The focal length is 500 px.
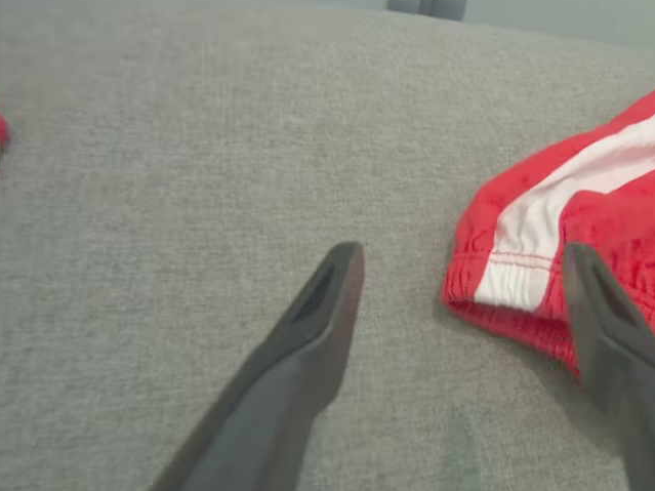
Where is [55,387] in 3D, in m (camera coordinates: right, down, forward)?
(-0.073, 0.039, 0.158)

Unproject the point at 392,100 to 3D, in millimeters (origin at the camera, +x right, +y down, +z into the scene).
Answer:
(32, -72, 248)

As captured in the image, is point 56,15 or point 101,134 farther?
point 56,15

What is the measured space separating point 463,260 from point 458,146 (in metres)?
0.086

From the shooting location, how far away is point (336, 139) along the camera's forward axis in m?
0.225

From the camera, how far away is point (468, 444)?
0.501 feet

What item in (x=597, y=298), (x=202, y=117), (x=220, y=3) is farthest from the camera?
(x=220, y=3)

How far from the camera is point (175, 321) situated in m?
0.171

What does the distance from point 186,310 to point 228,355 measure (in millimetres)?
21

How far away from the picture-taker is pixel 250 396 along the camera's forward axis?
0.075m

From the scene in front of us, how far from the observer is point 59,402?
0.511ft

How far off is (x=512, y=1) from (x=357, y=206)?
574 mm

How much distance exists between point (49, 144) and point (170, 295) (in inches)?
3.22

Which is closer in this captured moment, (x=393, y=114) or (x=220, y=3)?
(x=393, y=114)

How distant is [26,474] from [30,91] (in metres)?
0.150

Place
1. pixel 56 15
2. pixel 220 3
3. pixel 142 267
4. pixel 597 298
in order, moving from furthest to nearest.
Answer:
pixel 220 3, pixel 56 15, pixel 142 267, pixel 597 298

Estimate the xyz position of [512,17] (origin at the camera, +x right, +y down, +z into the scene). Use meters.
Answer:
(0.249, -0.315, 0.643)

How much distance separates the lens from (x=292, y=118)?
0.231m

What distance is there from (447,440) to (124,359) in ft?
0.324

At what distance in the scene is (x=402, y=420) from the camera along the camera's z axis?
15.6cm

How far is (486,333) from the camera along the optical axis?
174 millimetres

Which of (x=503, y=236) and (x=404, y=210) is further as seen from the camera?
(x=404, y=210)

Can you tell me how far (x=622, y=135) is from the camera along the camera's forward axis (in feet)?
0.637
